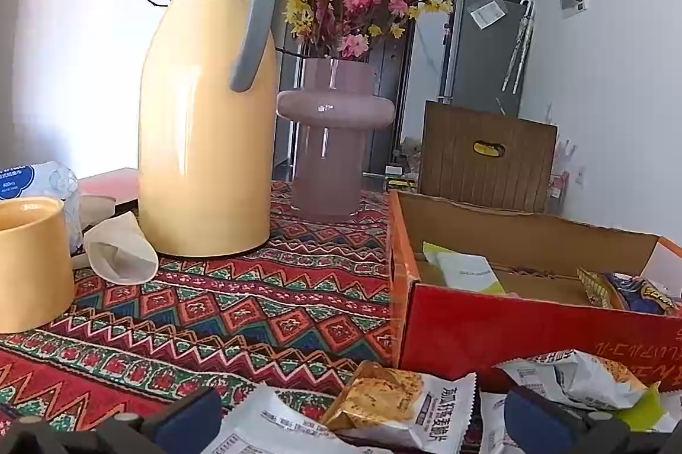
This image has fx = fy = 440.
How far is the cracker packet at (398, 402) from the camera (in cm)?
22.0
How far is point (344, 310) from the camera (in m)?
0.331
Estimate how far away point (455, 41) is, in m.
2.671
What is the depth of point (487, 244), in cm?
43.8
